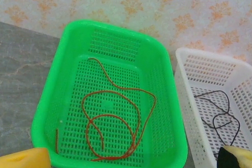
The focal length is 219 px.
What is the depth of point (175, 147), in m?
0.396
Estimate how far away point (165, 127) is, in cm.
44.8
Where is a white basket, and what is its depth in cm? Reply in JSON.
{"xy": [190, 127], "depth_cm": 49.0}
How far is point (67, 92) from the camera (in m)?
0.497
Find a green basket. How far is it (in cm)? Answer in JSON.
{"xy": [114, 167], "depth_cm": 32.5}
